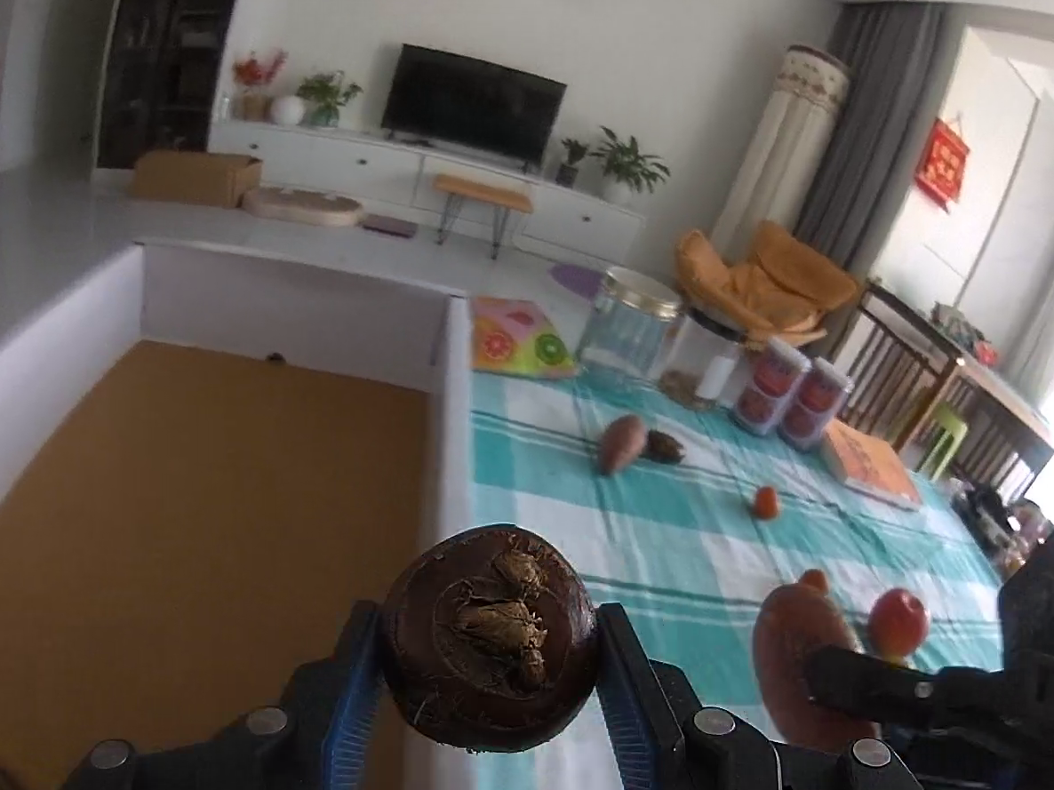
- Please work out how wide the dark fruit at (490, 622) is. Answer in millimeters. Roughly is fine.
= 41
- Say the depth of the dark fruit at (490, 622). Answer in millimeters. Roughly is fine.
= 97
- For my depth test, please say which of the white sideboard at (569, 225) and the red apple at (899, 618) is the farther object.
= white sideboard
